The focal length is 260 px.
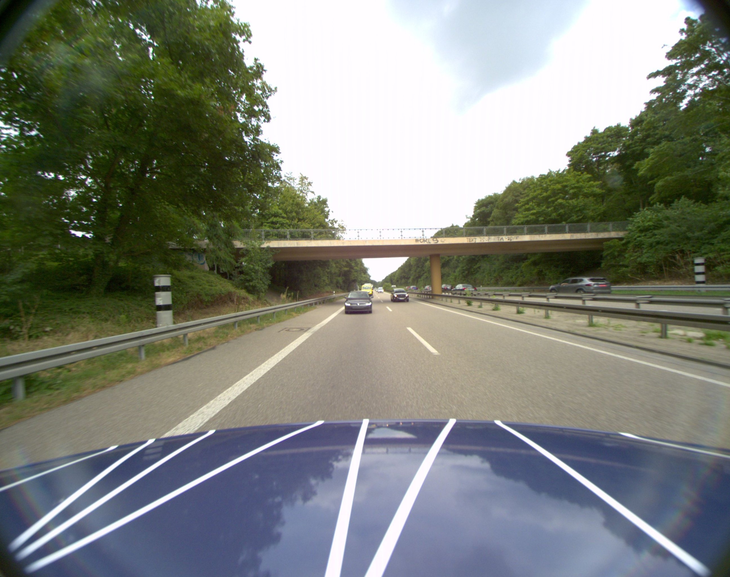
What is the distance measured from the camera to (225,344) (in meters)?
8.11

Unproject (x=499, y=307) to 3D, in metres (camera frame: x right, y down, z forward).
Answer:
(7.27, 0.87, 14.03)

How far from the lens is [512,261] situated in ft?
144

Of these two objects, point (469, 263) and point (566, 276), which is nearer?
point (566, 276)

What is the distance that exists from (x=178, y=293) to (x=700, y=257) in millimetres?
31623

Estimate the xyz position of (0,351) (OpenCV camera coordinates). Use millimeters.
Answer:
(-8778, 1440, 6145)

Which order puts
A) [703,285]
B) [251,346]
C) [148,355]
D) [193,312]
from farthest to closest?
1. [703,285]
2. [193,312]
3. [251,346]
4. [148,355]

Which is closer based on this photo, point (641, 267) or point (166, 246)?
point (166, 246)

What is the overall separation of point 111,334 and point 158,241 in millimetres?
4417

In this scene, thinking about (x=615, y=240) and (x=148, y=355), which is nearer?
(x=148, y=355)

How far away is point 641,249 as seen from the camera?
895 inches

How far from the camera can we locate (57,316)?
791 cm

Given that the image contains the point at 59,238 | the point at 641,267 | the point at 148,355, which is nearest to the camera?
the point at 148,355

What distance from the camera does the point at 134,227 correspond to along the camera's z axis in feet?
31.9

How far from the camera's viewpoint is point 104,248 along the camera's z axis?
8.86 metres

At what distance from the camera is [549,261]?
1368 inches

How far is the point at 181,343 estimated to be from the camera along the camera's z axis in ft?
24.5

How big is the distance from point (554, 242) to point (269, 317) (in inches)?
1149

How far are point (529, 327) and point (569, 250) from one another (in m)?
32.2

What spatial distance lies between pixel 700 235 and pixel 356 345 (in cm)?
2786

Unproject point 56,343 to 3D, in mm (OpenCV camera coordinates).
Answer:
(-8475, 1433, 7017)

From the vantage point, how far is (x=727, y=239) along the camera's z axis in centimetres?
1812

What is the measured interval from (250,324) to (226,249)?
30.4ft
